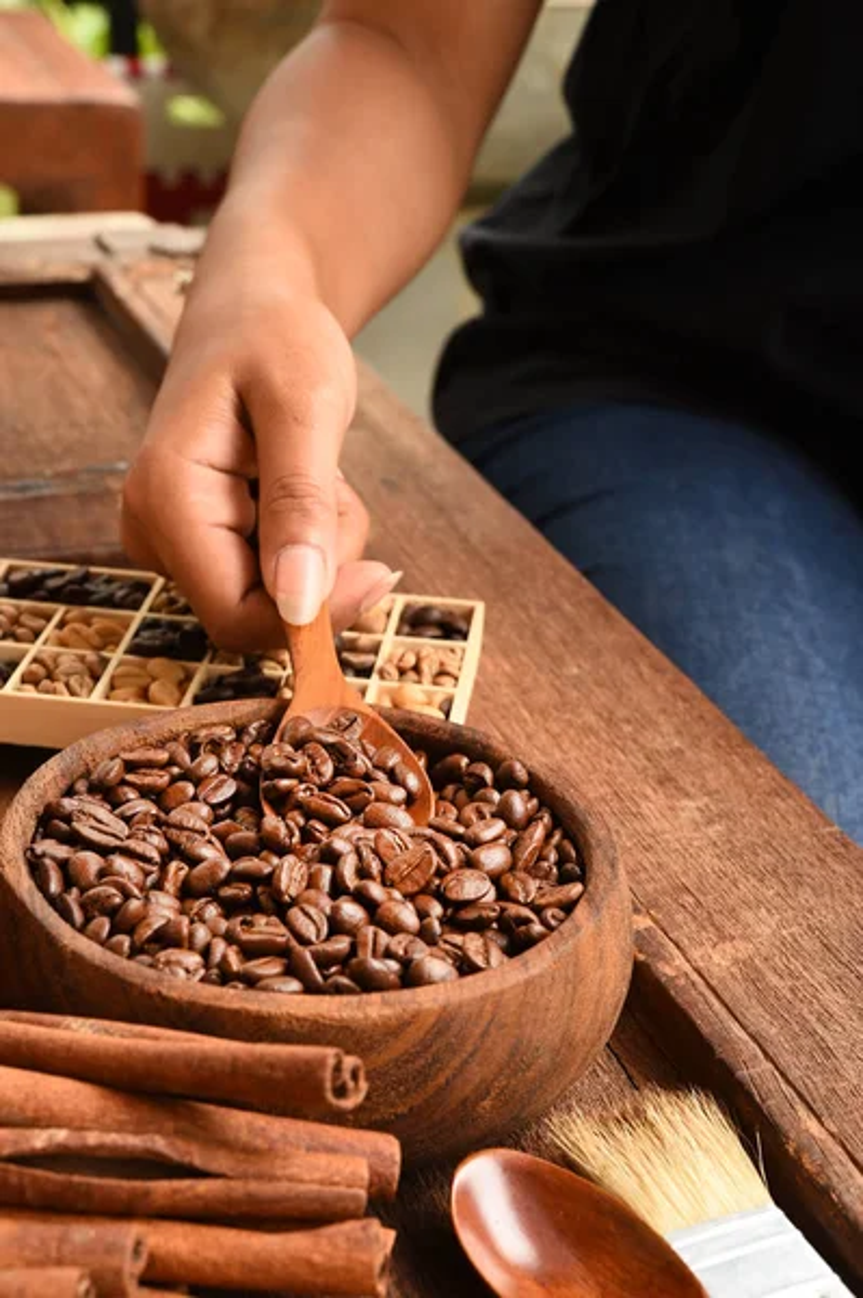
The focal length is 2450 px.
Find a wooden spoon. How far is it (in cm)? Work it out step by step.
Pixel: (559, 1234)
Endpoints: (453, 1190), (706, 1294)
Span in the image = √((706 - 453)² + (1294 - 1190)²) = 274 px
Actual span ≈ 5.8 cm
Depth = focal length × actual span / span in the image = 2450 × 5.8 / 274 = 51.9 cm
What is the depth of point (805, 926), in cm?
61.7
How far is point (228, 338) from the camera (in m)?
0.73
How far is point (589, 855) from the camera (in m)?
0.56
